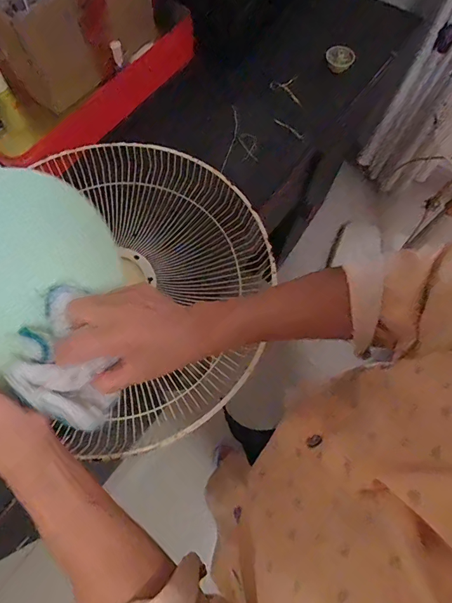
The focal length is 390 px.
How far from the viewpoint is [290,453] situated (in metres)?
0.344

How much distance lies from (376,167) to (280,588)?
61.48 inches

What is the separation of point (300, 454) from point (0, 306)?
276 mm

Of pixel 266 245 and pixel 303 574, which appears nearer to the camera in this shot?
pixel 303 574

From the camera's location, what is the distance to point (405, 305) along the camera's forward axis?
325 mm

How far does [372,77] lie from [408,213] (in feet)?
2.109

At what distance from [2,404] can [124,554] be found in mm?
141

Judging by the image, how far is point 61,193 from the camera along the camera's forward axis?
34.6 cm

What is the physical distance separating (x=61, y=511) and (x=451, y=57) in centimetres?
137.7

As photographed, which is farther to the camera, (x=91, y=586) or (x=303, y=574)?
(x=91, y=586)

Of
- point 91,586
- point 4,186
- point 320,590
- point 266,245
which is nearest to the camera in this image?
point 320,590

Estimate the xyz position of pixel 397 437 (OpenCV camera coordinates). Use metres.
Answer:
(0.106, 0.084, 0.257)

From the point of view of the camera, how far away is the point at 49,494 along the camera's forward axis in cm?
28.1

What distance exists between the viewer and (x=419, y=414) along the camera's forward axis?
25.4 centimetres

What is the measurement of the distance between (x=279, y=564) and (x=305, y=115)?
4.881 feet

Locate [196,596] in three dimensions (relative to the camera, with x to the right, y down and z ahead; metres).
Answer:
(-0.024, 0.226, 0.315)

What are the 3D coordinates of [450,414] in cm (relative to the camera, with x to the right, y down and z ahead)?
(12.5, 6.2, 23.5)

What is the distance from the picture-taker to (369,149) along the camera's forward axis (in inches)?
57.84

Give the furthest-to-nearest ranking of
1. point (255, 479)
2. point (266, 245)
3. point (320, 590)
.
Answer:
point (266, 245)
point (255, 479)
point (320, 590)

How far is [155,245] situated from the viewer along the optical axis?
2.102 ft

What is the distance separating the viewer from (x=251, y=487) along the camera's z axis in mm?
347

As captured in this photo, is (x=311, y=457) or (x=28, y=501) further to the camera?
(x=311, y=457)

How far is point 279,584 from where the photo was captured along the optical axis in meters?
0.247
